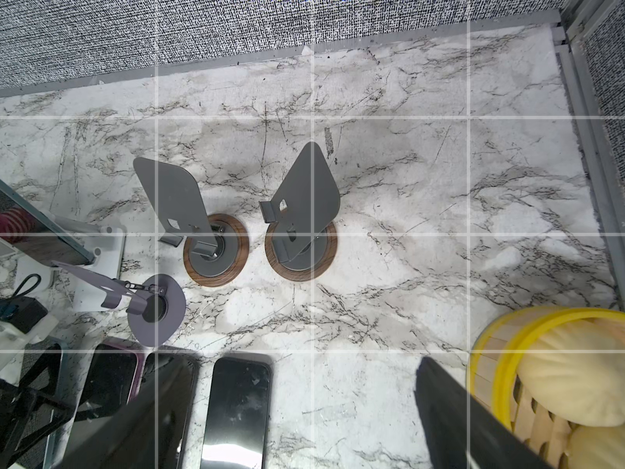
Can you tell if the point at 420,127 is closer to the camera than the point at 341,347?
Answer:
no
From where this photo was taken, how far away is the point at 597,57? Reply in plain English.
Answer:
Estimated at 14.8 in.
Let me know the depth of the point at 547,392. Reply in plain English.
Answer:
8.8 in.
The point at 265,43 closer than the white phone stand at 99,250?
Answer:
no
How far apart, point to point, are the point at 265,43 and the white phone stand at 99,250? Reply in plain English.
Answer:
The distance is about 15.7 in.
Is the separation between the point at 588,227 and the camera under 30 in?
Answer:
yes
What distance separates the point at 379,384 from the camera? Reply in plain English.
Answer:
11.5 in or so.
